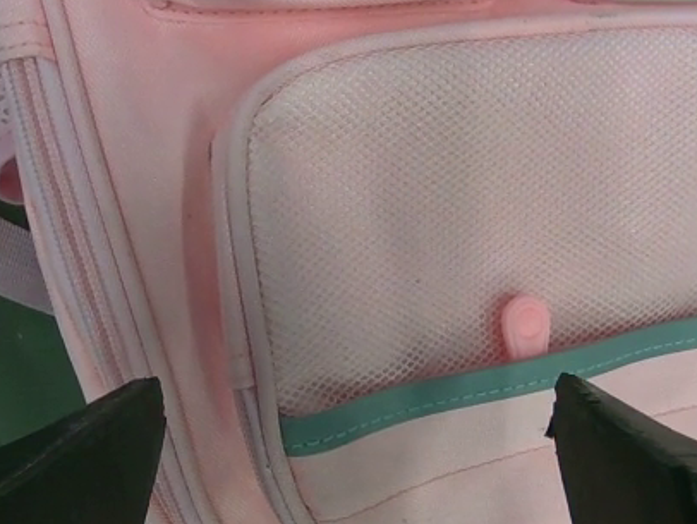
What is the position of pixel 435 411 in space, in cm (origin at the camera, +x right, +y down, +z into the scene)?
(2.2, 3.9, 17.1)

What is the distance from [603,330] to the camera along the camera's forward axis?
191mm

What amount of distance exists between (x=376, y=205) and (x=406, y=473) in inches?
2.70

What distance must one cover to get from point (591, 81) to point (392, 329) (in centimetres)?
8.7

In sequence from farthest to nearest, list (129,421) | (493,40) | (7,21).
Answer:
(493,40) > (7,21) > (129,421)

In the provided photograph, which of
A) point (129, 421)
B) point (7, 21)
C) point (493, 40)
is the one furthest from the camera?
point (493, 40)

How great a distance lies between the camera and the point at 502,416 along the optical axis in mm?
177

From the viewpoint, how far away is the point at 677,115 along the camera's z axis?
19.3 centimetres

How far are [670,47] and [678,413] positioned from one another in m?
0.106

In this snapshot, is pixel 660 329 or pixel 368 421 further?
pixel 660 329

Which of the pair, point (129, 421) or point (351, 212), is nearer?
point (129, 421)

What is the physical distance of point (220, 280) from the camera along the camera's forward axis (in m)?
0.158

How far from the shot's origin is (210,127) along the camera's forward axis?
0.167 meters

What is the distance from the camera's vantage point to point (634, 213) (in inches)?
7.50

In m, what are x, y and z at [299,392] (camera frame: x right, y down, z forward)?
(-0.012, 0.032, 0.160)

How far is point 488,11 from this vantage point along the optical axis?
19.1cm

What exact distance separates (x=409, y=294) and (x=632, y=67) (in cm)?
9.0

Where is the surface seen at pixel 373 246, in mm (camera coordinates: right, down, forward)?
(6, -4, 169)

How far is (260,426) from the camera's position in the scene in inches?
6.12

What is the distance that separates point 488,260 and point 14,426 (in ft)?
0.597

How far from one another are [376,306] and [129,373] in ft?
0.207

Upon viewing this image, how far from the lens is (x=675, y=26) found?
0.193 metres
